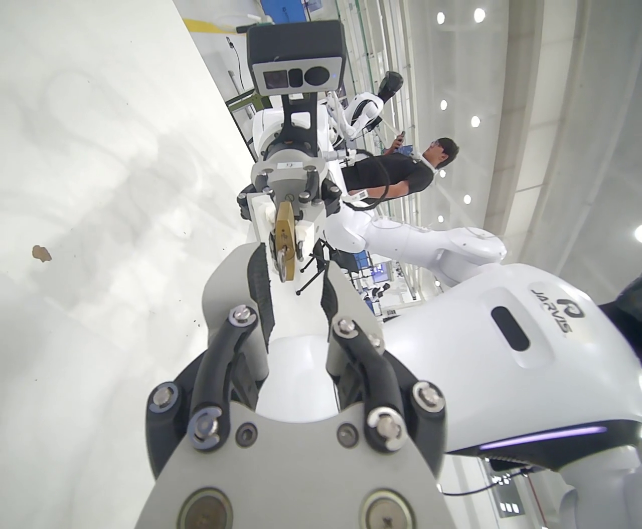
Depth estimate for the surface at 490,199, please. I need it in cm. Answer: 412.0 cm.
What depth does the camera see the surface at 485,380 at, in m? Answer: Estimated at 0.298 m.
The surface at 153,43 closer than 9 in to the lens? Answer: Nope.
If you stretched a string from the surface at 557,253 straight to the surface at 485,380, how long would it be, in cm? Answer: The distance is about 436.3 cm.
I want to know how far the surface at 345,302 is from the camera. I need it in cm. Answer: 10.1 cm from the camera.
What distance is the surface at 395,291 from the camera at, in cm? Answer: The surface at 395,291 sits about 536.0 cm away.
